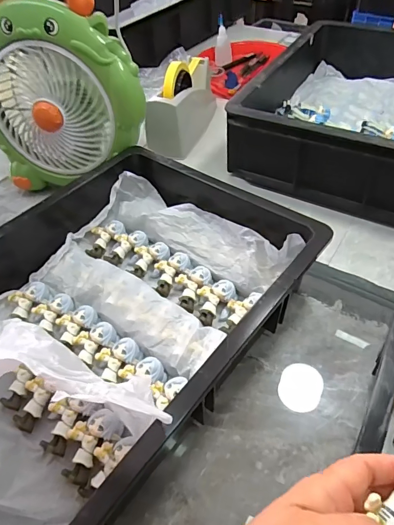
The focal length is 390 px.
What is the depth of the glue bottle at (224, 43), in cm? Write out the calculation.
Edges: (220, 14), (222, 66)
Actual size ≈ 12.6 cm
Size in pixels = √((222 - 220)² + (66 - 14)²) = 52 px
Depth = focal length · actual size / size in pixels = 390 · 12.6 / 52 = 94.5 cm
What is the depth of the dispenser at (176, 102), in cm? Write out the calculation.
Edges: (208, 60), (154, 152)
Actual size ≈ 19.2 cm
Size in pixels = √((208 - 154)² + (152 - 60)²) = 107 px
Depth = focal length · actual size / size in pixels = 390 · 19.2 / 107 = 70.0 cm
